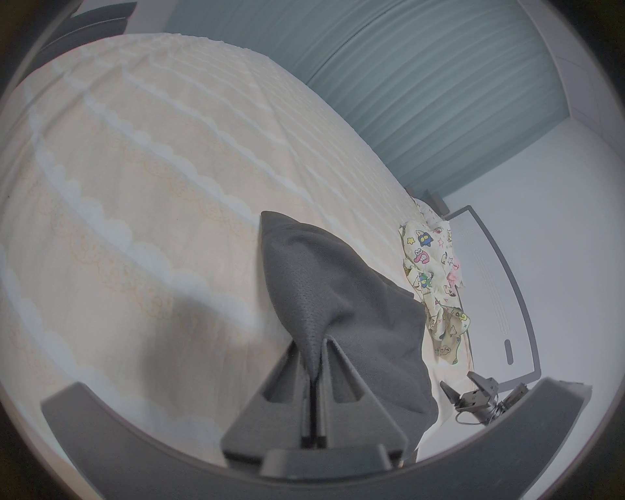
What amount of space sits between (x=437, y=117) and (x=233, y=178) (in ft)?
5.674

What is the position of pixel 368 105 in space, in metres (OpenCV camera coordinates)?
(0.459, -1.142, 1.044)

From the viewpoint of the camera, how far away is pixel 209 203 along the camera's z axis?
11.6 centimetres

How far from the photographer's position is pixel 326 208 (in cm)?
22.9

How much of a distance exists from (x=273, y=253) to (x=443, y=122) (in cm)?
178.6

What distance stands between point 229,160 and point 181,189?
63 mm

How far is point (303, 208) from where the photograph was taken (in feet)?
0.633

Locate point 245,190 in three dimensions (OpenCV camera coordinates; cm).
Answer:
(-6.0, -5.5, 14.6)

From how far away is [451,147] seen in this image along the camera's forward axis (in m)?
1.108

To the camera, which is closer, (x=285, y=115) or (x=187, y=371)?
(x=187, y=371)

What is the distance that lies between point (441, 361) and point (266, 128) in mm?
649

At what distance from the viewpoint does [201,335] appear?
0.079m

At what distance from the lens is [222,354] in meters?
0.081

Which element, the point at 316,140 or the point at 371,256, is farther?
the point at 316,140

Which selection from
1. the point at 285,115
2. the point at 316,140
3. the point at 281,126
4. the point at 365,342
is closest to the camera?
the point at 365,342

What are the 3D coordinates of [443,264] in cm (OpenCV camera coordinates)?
(37.6, 4.2, 40.3)

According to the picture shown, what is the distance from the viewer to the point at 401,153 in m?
1.293

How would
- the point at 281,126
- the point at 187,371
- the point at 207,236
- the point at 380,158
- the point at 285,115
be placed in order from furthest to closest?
the point at 380,158 > the point at 285,115 > the point at 281,126 > the point at 207,236 > the point at 187,371

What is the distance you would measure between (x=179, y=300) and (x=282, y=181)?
16.1 centimetres

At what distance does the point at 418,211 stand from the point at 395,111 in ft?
2.761

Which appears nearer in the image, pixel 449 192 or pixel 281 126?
pixel 281 126

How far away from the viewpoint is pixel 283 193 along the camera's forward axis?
0.181 meters

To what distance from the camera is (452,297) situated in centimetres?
33.9
